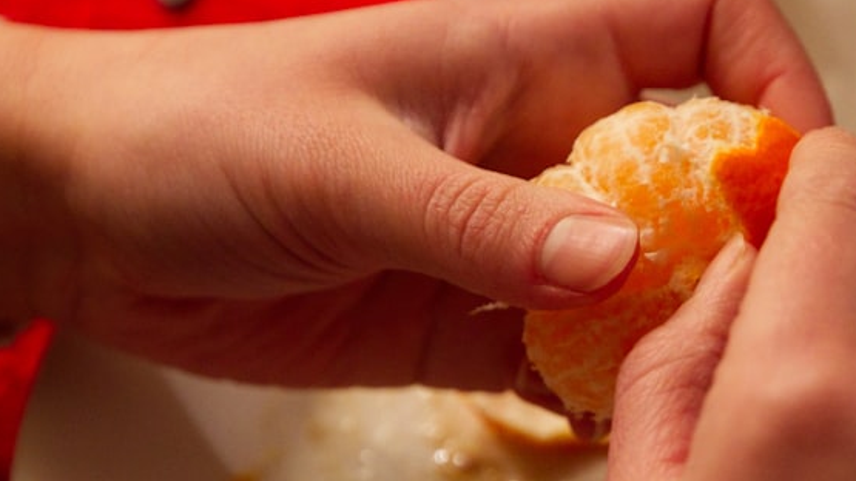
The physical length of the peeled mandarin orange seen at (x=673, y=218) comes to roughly 5.2cm.
